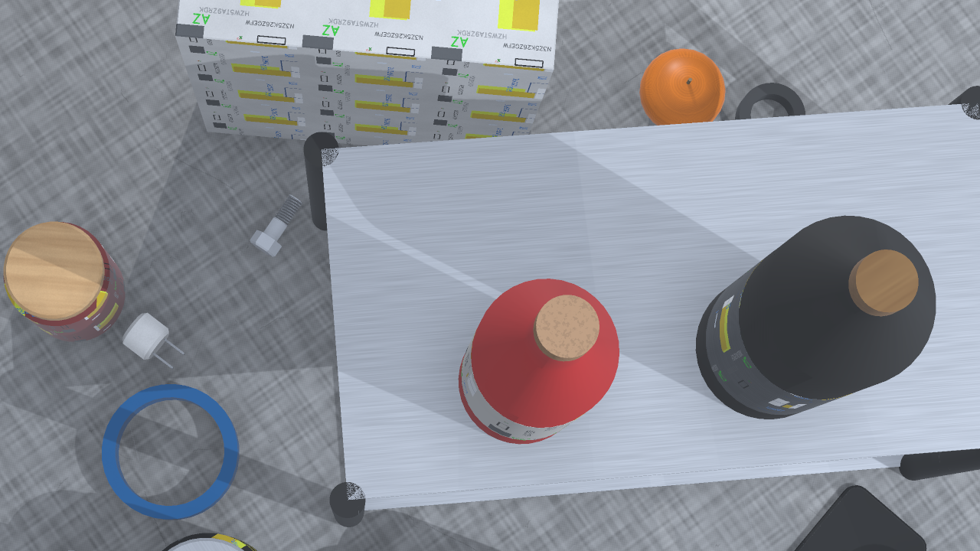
Camera-wise, the jar @ 63,281 or the bottle @ 538,361, which is closer? Answer in a sentence.
Answer: It's the bottle.
Camera-wise, pixel 451,499 or the box @ 368,66, which is closer? Answer in a sentence.
Answer: It's the box @ 368,66.
Camera-wise, pixel 687,273 or the plug @ 147,337, which is closer? Answer in a sentence.
Answer: It's pixel 687,273.
Camera-wise, pixel 561,484 or pixel 720,148, which is closer? Answer in a sentence.
Answer: It's pixel 720,148.
Checking: how far is pixel 687,273 from the plug @ 147,337, in feet? Tell me briefly.
Answer: 1.4 feet
Distance from pixel 597,285 to pixel 561,484, in feet? Tell me briefly.
Answer: Around 0.9 feet, point to point.
How far is pixel 189,502 from where the picture was taken, in feet? Tell me briefly.
Answer: About 5.1 feet from the camera.
How far apart are the box @ 368,66 and the jar @ 63,281 in real space, point to point, in feet? Tell me briefly.
Answer: 0.9 feet
